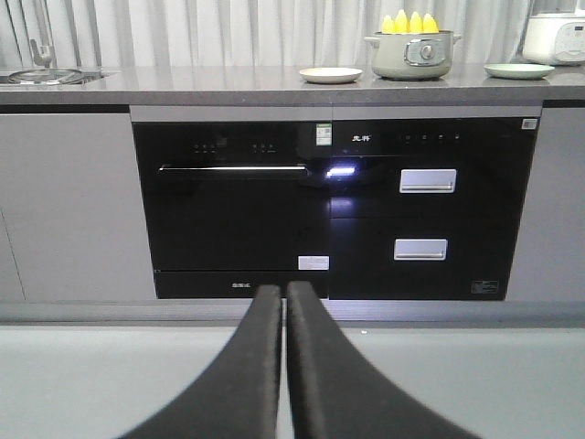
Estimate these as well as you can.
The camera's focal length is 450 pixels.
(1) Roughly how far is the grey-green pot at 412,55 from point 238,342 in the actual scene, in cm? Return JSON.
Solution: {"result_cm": 135.2}
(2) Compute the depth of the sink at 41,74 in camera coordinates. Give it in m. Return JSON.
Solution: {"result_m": 1.561}
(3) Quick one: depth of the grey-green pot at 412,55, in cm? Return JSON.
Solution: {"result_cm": 130.5}
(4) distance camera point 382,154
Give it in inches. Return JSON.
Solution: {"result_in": 52.5}
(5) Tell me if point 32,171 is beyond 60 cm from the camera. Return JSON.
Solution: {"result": true}
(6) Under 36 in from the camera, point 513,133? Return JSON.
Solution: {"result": false}
